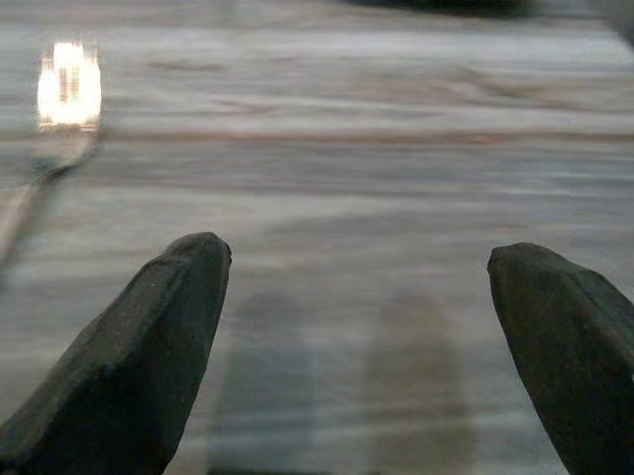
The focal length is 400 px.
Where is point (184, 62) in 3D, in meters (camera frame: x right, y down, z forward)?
(-0.076, -0.098, 0.228)

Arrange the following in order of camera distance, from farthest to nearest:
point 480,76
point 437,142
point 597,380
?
point 480,76 → point 437,142 → point 597,380

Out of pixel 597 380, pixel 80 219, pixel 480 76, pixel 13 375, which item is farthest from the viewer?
pixel 480 76

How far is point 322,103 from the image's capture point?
20.4 centimetres

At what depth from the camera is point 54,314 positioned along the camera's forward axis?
0.394 feet

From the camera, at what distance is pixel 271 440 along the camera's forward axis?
0.10 metres

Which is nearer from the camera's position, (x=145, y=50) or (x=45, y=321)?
(x=45, y=321)

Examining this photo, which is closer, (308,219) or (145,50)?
(308,219)

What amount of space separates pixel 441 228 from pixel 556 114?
0.372 feet

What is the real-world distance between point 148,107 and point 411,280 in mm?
152

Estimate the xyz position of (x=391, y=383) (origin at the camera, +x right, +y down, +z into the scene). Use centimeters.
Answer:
(2.1, 4.2, 11.1)

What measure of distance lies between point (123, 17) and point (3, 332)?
23.8 cm

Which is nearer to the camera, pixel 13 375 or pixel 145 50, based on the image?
pixel 13 375

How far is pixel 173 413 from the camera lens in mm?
70

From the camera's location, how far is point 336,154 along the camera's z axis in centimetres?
17.6

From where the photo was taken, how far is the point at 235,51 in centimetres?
24.0

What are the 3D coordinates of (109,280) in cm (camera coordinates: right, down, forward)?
(-6.7, 1.6, 12.9)

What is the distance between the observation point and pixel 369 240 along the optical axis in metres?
0.14

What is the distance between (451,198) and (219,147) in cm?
10.1

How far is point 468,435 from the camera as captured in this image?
103 millimetres

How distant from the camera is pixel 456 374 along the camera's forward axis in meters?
0.11

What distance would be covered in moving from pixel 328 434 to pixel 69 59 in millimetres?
241

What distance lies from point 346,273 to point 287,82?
0.423 ft
